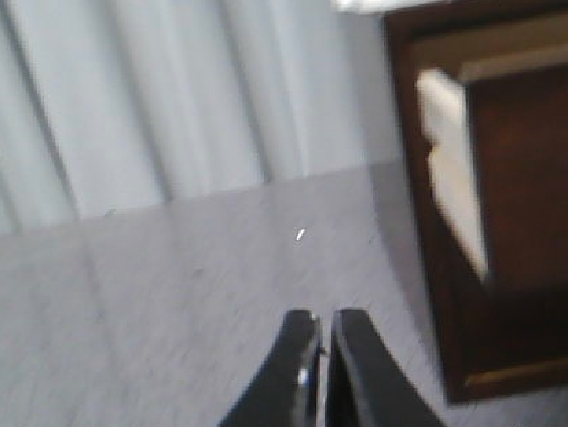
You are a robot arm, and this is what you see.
The point at column 33, row 380 or the point at column 432, row 149: which one is farther away from the camera?

point at column 33, row 380

The point at column 90, row 307 or the point at column 134, row 203: which one is farther away from the camera?

point at column 134, row 203

The point at column 40, row 373 or the point at column 289, row 88: which one is farther away from the camera?

point at column 289, row 88

So how far away from us is the point at column 278, row 54 in this picture in millimetres?

755

how far away is the point at column 134, row 203 from the point at column 432, row 149
I need it in millimetres.

568

What's the as-the-crow-flies distance from the point at column 33, row 380 to the point at column 289, row 88 in millimetres?

418

